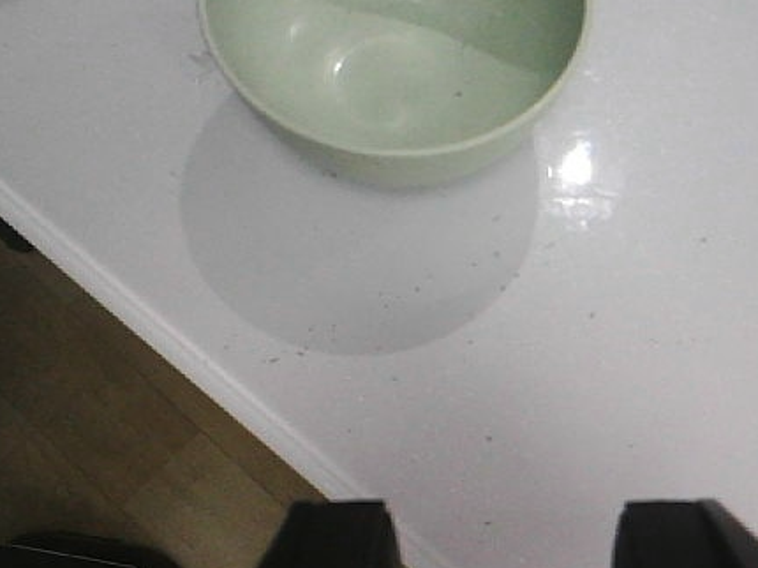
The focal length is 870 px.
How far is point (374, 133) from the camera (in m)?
0.343
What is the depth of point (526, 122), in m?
0.283
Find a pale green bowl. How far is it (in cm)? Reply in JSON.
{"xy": [408, 53], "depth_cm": 35.6}
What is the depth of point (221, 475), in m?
1.087
